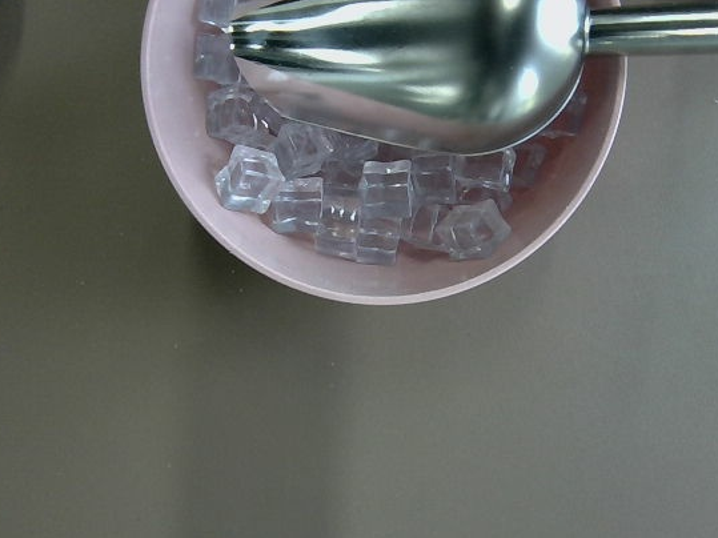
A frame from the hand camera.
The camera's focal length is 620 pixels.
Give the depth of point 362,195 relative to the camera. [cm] Approx. 29.3 cm
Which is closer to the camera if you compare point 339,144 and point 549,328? Point 339,144
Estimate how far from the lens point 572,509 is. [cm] Approx. 34.5 cm
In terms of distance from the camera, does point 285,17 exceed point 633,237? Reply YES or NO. NO
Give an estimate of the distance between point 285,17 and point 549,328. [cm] Approx. 21.4 cm
